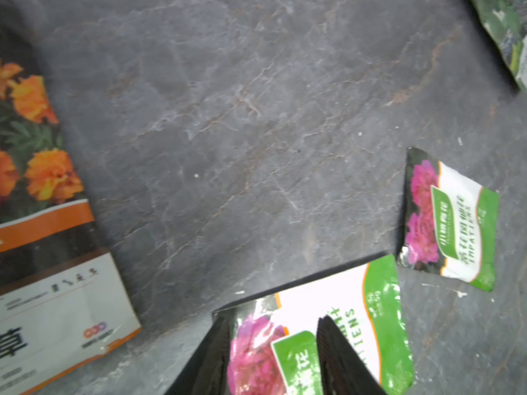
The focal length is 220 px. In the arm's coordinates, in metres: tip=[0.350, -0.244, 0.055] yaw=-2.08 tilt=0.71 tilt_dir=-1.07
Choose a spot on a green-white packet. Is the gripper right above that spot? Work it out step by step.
Green-white packet: at (450, 206)
Where the gripper would land: (240, 293)
Error right in the image ≈ 0.210 m
Error up in the image ≈ 0.055 m
Image right, in the arm's axes = (cos(yaw), sin(yaw)) = (cos(-2.08), sin(-2.08)) = (-0.487, -0.873)
Image up, in the arm's axes = (-sin(yaw), cos(yaw)) = (0.873, -0.487)
Move = error right · image right + error up · image up = 0.210 · (-0.487, -0.873) + 0.055 · (0.873, -0.487) = (-0.054, -0.210) m
Goal = tip + move = (0.350, -0.244) + (-0.054, -0.210) = (0.296, -0.454) m
Distance to move = √((-0.054)² + (-0.210)²) = 0.217 m
Lined up (within 0.02 m)? 0.217 ≥ 0.02, so no
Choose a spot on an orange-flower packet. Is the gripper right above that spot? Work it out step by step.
Orange-flower packet: at (44, 313)
Where the gripper would land: (240, 293)
Error right in the image ≈ -0.091 m
Error up in the image ≈ 0.003 m
Image right, in the arm's axes = (cos(yaw), sin(yaw)) = (cos(-2.08), sin(-2.08)) = (-0.487, -0.873)
Image up, in the arm's axes = (-sin(yaw), cos(yaw)) = (0.873, -0.487)
Move = error right · image right + error up · image up = -0.091 · (-0.487, -0.873) + 0.003 · (0.873, -0.487) = (0.047, 0.078) m
Goal = tip + move = (0.350, -0.244) + (0.047, 0.078) = (0.397, -0.166) m
Distance to move = √(0.047² + 0.078²) = 0.091 m
Lined up (within 0.02 m)? 0.091 ≥ 0.02, so no
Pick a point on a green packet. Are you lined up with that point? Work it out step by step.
Green packet: at (273, 365)
Where the gripper would land: (240, 293)
Error right in the image ≈ 0.021 m
Error up in the image ≈ -0.042 m
Image right, in the arm's axes = (cos(yaw), sin(yaw)) = (cos(-2.08), sin(-2.08)) = (-0.487, -0.873)
Image up, in the arm's axes = (-sin(yaw), cos(yaw)) = (0.873, -0.487)
Move = error right · image right + error up · image up = 0.021 · (-0.487, -0.873) + (-0.042) · (0.873, -0.487) = (-0.047, 0.002) m
Goal = tip + move = (0.350, -0.244) + (-0.047, 0.002) = (0.303, -0.242) m
Distance to move = √((-0.047)² + 0.002²) = 0.047 m
Lined up (within 0.02 m)? 0.047 ≥ 0.02, so no
